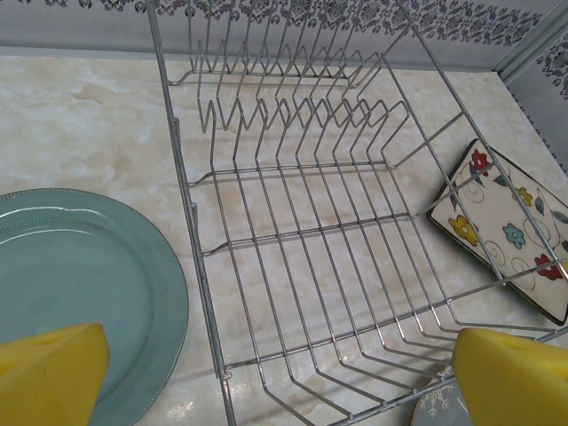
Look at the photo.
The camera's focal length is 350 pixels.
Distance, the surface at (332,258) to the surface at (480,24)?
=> 21.2 inches.
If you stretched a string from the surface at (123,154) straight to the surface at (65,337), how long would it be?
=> 13.0 inches.
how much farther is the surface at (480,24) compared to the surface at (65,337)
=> 21.0 inches.
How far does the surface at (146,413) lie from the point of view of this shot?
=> 11.0 inches.
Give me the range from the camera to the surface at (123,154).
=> 14.8 inches.
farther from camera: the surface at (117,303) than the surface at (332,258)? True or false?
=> False.
